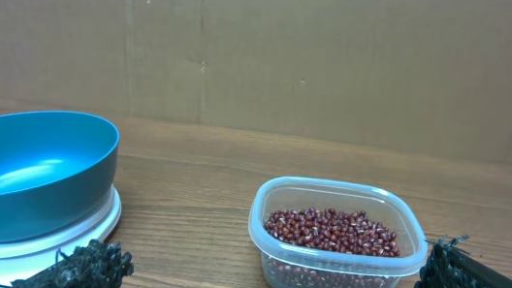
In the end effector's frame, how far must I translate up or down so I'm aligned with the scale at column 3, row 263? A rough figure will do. down by 13 centimetres
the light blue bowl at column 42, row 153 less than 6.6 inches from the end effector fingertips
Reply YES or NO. NO
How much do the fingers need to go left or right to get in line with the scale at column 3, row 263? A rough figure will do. left by 23 centimetres
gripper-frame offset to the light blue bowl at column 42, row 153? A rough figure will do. left by 27 centimetres / down by 9 centimetres / forward by 25 centimetres
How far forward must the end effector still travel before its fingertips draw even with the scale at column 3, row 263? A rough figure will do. 13 centimetres
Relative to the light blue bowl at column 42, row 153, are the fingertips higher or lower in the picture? lower
